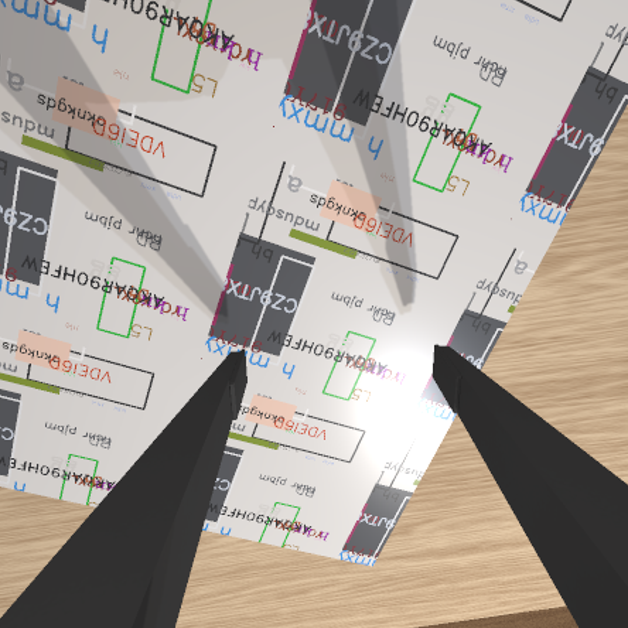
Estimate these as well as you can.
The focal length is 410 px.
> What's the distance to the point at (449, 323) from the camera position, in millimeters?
~166 mm
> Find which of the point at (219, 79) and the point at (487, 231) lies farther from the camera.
the point at (487, 231)
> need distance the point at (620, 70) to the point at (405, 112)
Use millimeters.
~74 mm
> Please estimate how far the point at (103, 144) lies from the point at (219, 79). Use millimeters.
~45 mm
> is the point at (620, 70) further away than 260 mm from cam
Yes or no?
no
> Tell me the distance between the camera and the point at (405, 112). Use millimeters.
~134 mm
